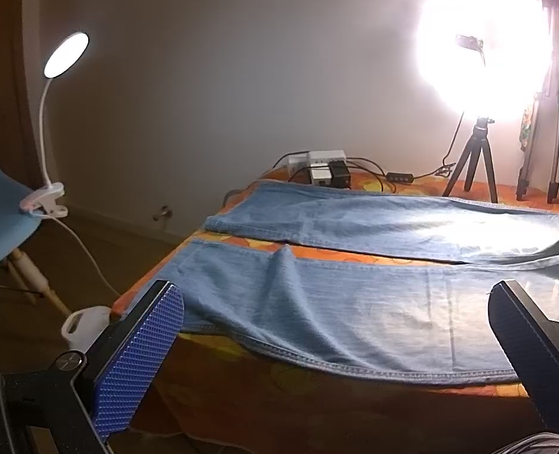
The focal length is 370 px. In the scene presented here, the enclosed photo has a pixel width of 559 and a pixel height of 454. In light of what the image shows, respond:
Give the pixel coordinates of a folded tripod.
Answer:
(558, 124)

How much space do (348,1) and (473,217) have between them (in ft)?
1.806

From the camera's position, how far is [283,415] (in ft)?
1.370

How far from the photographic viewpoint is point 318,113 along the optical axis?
88.3 cm

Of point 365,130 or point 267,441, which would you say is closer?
point 267,441

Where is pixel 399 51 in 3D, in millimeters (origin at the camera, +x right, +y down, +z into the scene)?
(258, -387, 722)

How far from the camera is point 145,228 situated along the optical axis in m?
1.384

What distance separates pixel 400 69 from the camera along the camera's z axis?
743mm

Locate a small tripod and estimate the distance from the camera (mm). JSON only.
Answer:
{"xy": [481, 141], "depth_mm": 608}

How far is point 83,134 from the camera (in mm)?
1336

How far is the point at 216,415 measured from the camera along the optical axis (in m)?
0.485

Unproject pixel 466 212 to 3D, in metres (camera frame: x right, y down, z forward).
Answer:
(0.343, -0.022, 0.622)

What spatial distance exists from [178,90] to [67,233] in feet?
2.760

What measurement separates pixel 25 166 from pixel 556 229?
1.878 m

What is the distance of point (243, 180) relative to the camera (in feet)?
3.517

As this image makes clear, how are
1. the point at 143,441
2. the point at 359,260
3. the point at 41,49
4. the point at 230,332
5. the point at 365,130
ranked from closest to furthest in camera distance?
the point at 230,332 < the point at 359,260 < the point at 143,441 < the point at 365,130 < the point at 41,49

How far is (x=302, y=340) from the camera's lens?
0.394 metres

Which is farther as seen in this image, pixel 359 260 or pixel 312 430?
pixel 359 260

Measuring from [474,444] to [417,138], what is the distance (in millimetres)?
676
